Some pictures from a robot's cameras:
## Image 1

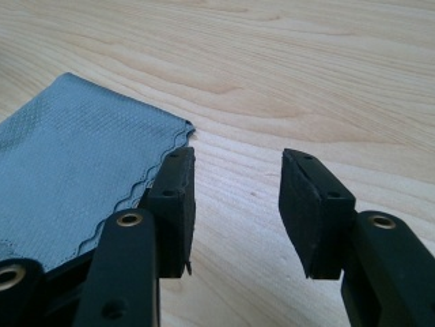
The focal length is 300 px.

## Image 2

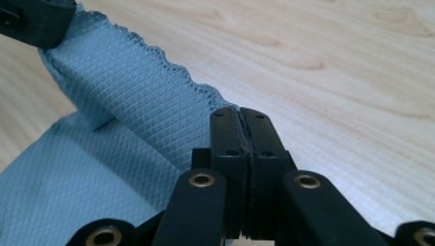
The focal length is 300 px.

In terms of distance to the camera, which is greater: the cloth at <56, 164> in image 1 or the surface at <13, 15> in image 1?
The surface at <13, 15> in image 1
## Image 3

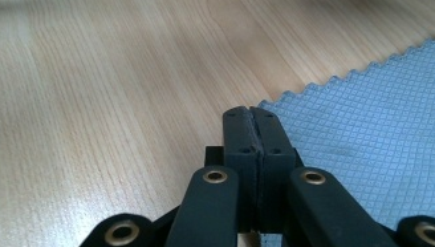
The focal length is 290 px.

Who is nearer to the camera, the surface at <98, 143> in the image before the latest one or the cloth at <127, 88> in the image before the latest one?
The cloth at <127, 88> in the image before the latest one
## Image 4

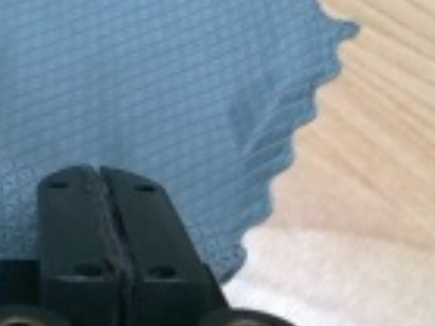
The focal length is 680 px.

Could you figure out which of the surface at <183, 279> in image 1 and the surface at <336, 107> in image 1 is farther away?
The surface at <336, 107> in image 1
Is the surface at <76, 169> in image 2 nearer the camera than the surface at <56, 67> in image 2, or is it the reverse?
The surface at <56, 67> in image 2
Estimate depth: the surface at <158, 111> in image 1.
~19.5 centimetres
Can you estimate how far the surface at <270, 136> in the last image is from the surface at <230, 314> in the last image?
~8.1 centimetres
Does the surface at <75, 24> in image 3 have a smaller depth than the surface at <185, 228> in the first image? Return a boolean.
False
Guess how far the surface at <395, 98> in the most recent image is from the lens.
~17.0 centimetres
